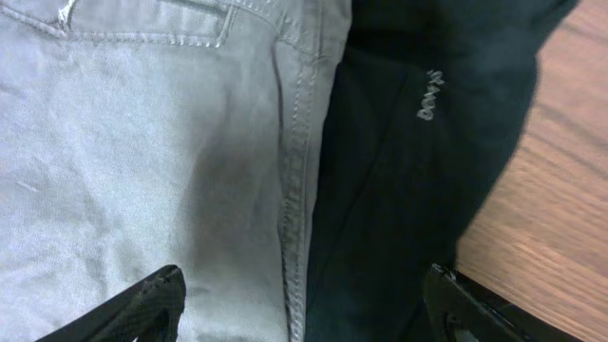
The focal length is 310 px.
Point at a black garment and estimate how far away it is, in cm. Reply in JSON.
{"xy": [410, 170], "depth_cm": 16.2}
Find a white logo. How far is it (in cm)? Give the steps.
Pixel: (425, 113)
Edges: (425, 119), (436, 71)
Size in the image = √((436 − 425)² + (119 − 71)²) = 49 px
True size ≈ 2.8 cm
Distance = focal length × true size / size in the image = 310 × 2.8 / 49 = 17.7 cm
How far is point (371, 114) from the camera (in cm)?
16.2
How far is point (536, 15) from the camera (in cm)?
18.6
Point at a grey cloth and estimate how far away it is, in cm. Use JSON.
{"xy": [165, 93], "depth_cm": 14.3}
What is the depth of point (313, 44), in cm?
14.8
